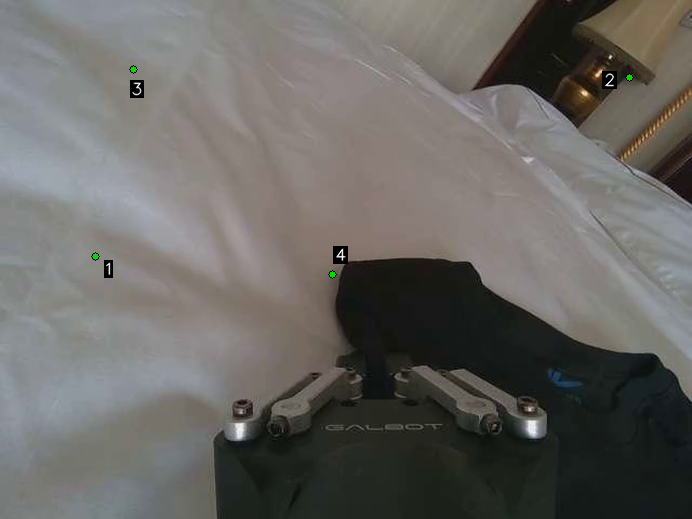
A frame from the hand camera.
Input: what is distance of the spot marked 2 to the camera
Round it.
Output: 209 cm
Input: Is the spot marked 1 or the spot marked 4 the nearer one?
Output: The spot marked 1
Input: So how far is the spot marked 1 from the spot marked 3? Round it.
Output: 17 cm
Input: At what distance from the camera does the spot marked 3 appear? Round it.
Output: 26 cm
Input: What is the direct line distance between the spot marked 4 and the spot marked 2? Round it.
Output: 251 cm
